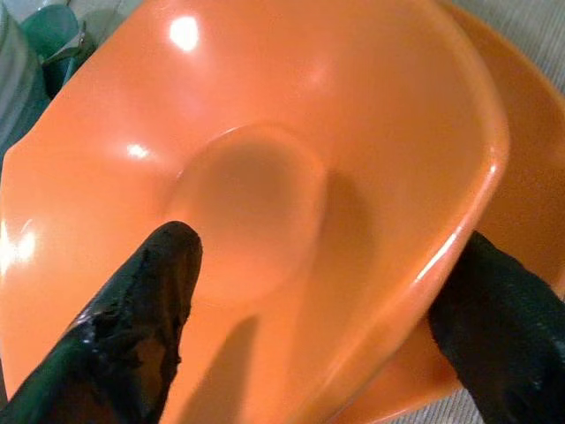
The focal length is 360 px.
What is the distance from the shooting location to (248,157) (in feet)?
0.53

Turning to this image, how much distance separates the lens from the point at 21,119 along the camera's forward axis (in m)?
0.25

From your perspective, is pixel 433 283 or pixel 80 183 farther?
pixel 80 183

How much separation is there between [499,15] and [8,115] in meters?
0.29

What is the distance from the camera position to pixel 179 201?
0.18m

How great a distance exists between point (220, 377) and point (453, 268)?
0.07m

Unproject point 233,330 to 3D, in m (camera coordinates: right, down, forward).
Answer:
(-0.018, 0.043, 0.125)

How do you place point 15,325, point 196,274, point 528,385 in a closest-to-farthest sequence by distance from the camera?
point 528,385
point 196,274
point 15,325

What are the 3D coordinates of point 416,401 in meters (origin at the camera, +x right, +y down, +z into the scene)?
(0.031, 0.045, 0.083)

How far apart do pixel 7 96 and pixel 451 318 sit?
29.3cm

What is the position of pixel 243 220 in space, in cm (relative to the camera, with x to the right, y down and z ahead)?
(-1.8, 0.5, 15.6)

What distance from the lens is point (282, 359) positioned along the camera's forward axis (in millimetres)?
101

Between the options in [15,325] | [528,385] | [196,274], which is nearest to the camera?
[528,385]

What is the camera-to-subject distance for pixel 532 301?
63 millimetres

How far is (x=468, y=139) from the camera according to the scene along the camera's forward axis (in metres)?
0.07

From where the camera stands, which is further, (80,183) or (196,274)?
(80,183)

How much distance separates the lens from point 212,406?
0.332 feet

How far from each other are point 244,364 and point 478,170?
8.4 cm

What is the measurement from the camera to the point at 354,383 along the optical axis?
0.07 metres

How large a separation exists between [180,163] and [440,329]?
14.3 cm

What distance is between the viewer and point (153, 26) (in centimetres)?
15.9

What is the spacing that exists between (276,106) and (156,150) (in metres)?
0.07
